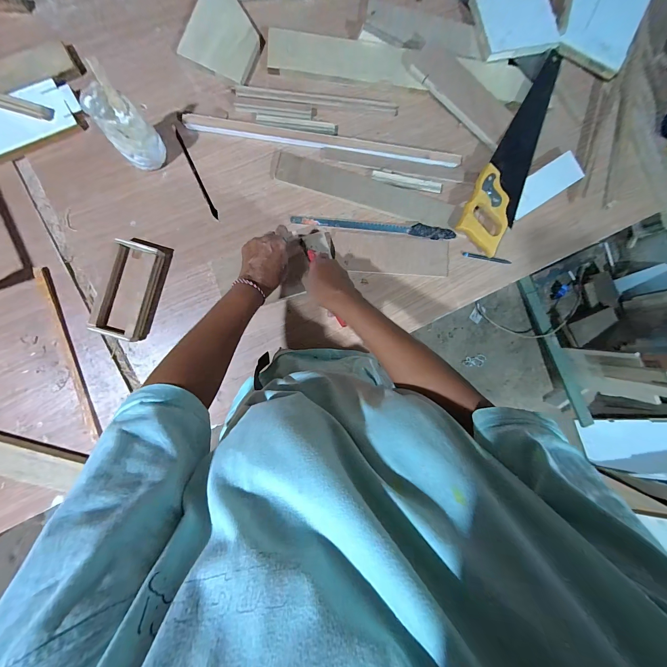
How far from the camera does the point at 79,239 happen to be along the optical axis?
1.594ft

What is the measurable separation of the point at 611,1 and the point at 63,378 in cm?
124.2

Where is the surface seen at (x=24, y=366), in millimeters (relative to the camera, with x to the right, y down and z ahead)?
(-512, 55, 472)

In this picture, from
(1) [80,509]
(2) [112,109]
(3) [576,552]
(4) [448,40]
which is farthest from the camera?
(4) [448,40]

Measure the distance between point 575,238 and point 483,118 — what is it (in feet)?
1.038

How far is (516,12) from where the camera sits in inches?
21.08

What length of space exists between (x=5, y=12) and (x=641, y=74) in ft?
3.878

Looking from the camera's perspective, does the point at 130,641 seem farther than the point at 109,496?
No

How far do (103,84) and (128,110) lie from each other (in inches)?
1.35

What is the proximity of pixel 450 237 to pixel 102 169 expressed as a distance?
628 mm

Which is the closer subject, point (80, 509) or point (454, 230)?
point (80, 509)

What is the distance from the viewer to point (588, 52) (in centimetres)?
55.0

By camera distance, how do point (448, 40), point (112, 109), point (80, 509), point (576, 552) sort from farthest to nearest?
point (448, 40) → point (112, 109) → point (80, 509) → point (576, 552)

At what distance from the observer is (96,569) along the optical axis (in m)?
0.147

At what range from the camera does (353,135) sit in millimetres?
544

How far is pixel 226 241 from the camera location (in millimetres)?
518

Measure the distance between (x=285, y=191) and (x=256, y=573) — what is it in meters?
0.542

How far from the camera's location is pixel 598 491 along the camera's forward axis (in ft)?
0.621

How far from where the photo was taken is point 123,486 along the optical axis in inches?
7.51

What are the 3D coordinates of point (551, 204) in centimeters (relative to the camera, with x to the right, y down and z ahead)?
(44.1, -26.1, 57.7)

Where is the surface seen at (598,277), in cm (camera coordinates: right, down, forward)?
(127.0, -27.0, 137.0)

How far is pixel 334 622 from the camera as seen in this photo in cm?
12.8

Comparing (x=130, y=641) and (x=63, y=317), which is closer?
(x=130, y=641)
